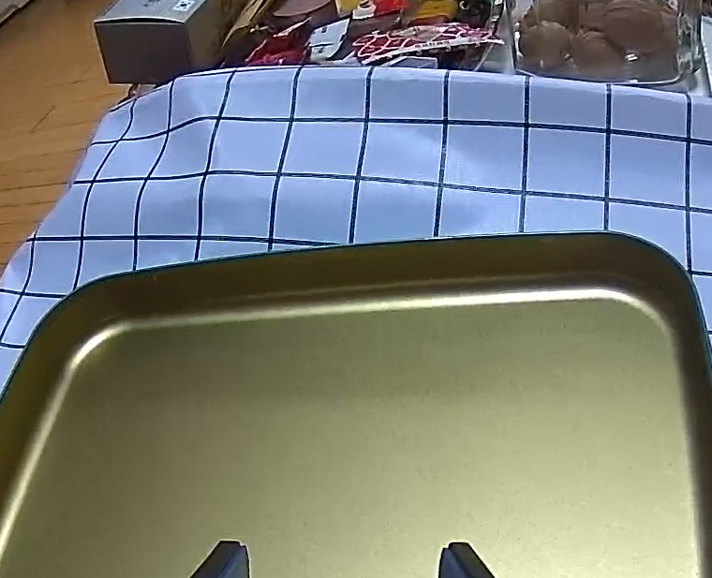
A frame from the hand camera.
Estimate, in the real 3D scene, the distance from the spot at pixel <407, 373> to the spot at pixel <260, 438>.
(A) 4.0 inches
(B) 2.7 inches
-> B
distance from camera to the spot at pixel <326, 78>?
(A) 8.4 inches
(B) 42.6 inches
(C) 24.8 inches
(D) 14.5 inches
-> D
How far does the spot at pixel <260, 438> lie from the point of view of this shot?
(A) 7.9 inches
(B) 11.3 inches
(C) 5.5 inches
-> B
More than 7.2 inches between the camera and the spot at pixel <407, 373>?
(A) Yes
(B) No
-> A
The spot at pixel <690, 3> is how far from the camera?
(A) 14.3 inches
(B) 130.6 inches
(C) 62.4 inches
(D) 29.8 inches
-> A
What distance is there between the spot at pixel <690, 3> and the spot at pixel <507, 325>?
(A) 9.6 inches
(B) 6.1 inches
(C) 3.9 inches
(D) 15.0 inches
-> A
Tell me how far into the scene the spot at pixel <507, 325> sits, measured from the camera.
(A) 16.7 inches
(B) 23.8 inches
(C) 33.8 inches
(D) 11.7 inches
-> D
